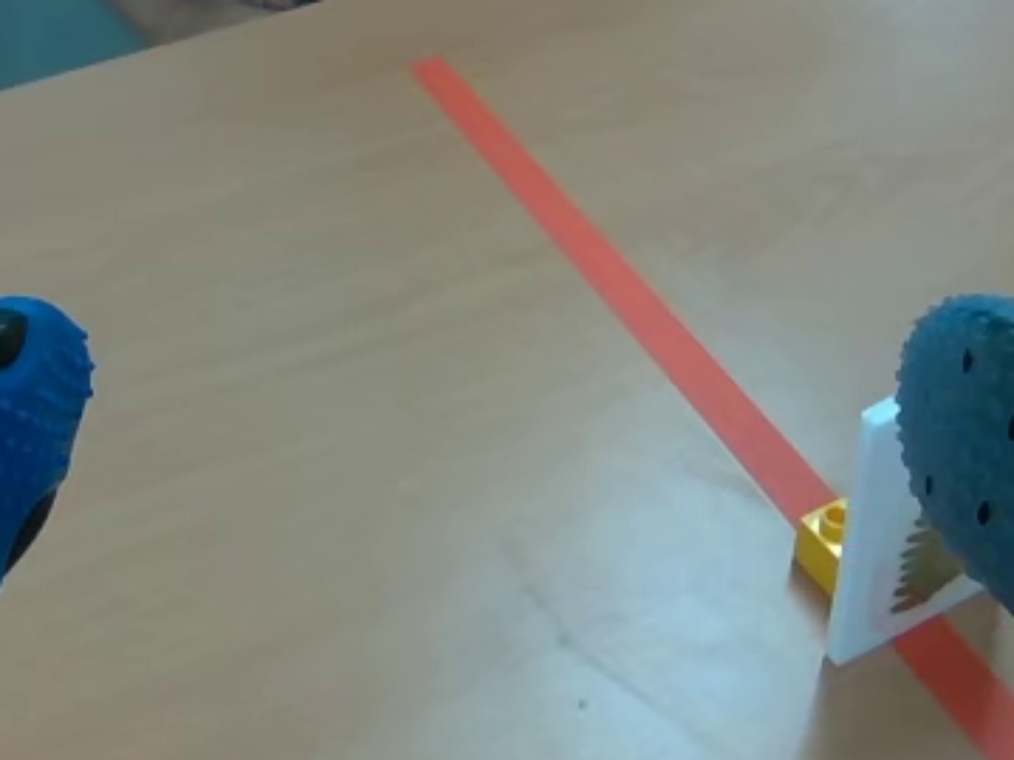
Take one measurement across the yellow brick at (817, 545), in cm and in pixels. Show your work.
Real span ≈ 2.4 cm
Endpoints: (813, 581), (824, 503)
Span in the image = √((824 − 813)² + (581 − 503)²) = 79 px
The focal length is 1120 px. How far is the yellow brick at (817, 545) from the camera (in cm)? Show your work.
Distance = focal length × real span ÷ span in the image = 1120 × 2.4 ÷ 79 = 34.0 cm
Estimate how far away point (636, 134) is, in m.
0.518
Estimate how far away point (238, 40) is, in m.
0.618
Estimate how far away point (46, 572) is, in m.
0.365
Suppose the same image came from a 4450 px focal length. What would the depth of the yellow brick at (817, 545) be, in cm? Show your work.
Distance = focal length × real span ÷ span in the image = 4450 × 2.4 ÷ 79 = 135.2 cm
